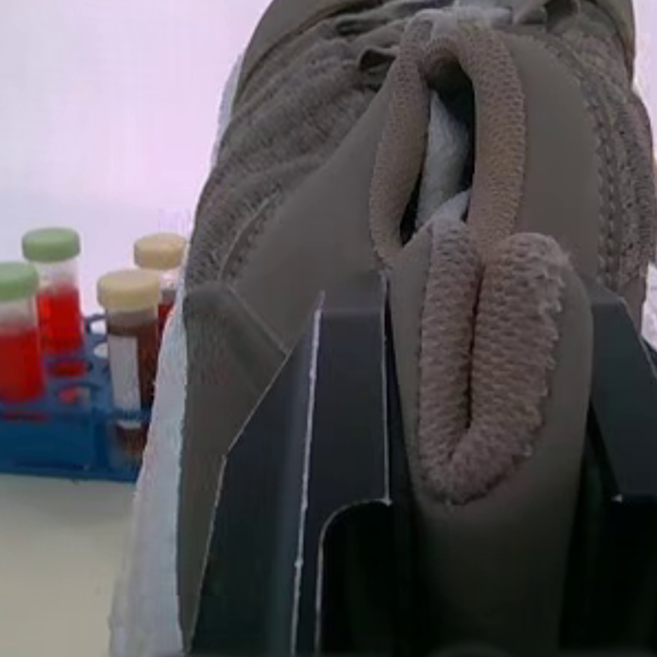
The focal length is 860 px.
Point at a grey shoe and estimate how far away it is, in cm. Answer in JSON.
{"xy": [436, 102], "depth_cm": 10.7}
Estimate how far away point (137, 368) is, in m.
0.493
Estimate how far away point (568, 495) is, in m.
0.064
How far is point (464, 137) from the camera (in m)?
0.102
